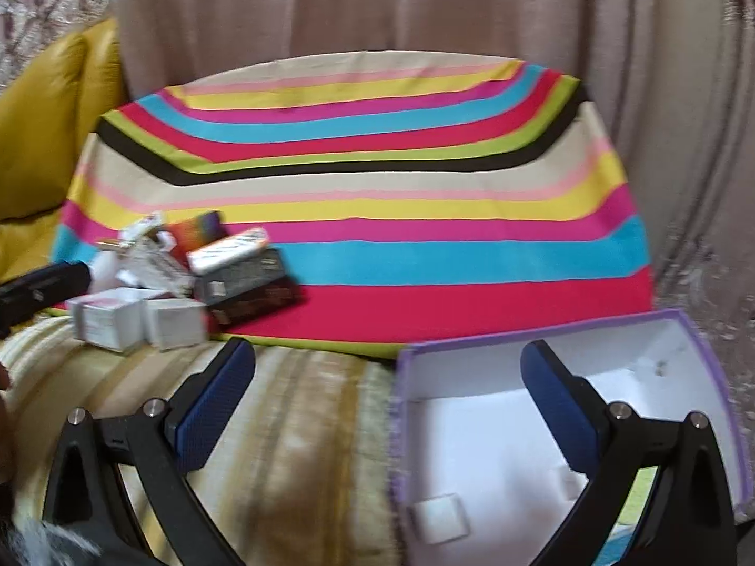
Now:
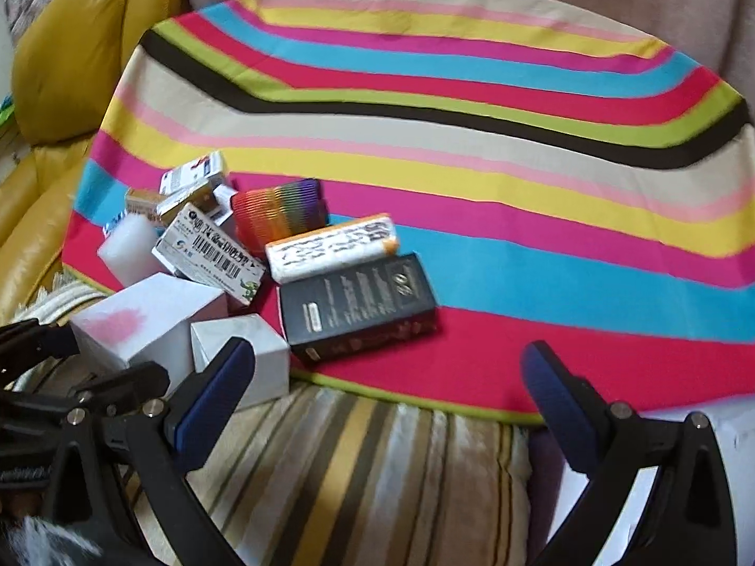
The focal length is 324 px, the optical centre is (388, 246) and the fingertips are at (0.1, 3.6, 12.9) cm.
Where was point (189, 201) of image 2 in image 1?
[142, 237]
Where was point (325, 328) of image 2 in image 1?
[224, 294]
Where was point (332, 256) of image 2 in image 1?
[228, 253]
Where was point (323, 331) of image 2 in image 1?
[223, 295]
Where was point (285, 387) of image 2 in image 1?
[203, 337]
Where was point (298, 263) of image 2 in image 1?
[207, 259]
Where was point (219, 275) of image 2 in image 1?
[164, 279]
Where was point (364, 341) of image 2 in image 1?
[251, 305]
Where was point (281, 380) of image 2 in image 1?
[199, 331]
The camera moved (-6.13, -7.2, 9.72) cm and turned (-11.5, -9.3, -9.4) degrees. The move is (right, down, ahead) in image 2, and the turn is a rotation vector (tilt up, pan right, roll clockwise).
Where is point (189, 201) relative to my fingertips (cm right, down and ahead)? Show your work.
Same point in image 1: (142, 237)
Lens distortion: too large to triangulate
Estimated depth ≈ 19.5 cm
Right of the camera ≈ -14.0 cm
Down from the camera ≈ -3.1 cm
From the fingertips = (right, down, depth) − fingertips = (-14.0, -3.1, 19.5) − (0.1, 3.6, 12.9) = (-14.1, -6.7, 6.6) cm
Would the fingertips close on that exact spot? no
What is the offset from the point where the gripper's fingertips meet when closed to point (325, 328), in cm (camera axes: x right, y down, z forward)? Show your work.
Same point in image 1: (224, 294)
Lens distortion: large, but it mostly cancels out here
Without the rotation = (224, 294) rotated by (11.5, 9.3, 9.4) degrees = (286, 206)
Disparity in y = 206 − 328 = -122 px
Pixels from centre = 206 − 246 = -40 px
Depth = (focal length × move down − pixels from centre × move ahead) / disparity = (324 × (-7.2) − (-40) × 9.72) / (-122) = (-2332.8 − (-388.8)) / (-122) = -1944 / (-122) = 15.9 cm
Right of the camera ≈ -3.2 cm
Down from the camera ≈ 4.2 cm
From the fingertips = (right, down, depth) − fingertips = (-3.2, 4.2, 15.9) − (0.1, 3.6, 12.9) = (-3.3, 0.6, 3.0) cm
Would the fingertips close on that exact spot? no
